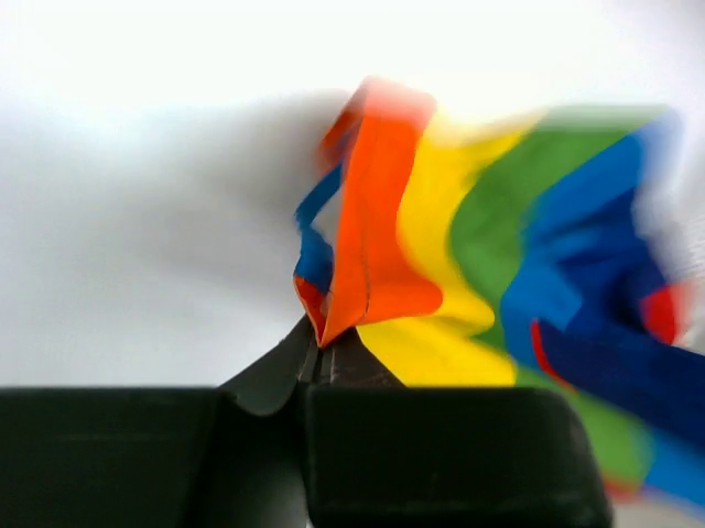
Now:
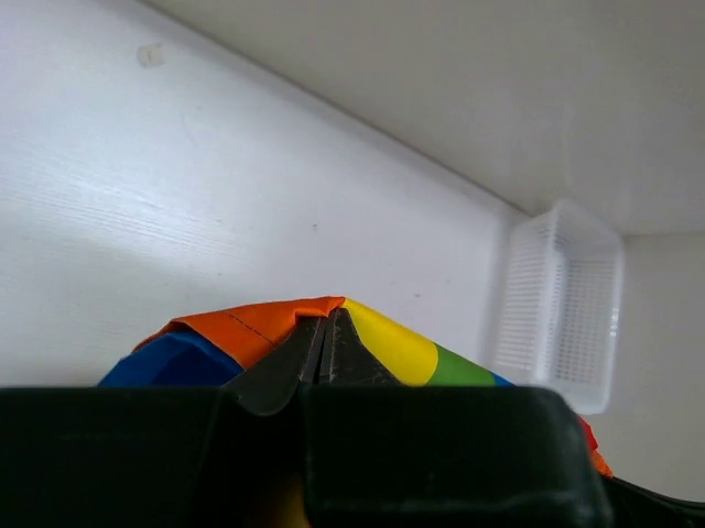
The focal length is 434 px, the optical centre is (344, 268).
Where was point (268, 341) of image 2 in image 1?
moved
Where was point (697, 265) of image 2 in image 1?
out of view
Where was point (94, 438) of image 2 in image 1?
on the gripper
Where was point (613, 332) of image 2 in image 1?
out of view
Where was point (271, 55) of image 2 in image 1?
out of view
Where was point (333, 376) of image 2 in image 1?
on the gripper
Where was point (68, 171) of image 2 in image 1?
out of view
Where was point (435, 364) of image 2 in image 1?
moved
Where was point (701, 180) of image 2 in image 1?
out of view
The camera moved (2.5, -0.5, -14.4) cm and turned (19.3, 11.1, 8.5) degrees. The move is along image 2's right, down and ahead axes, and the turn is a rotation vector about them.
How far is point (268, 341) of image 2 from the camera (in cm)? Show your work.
Same point in image 1: it moved, so can't triangulate
Depth ≈ 12.9 cm
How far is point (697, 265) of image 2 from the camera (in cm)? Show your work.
Same point in image 1: out of view, so can't triangulate
Depth ≈ 75.2 cm
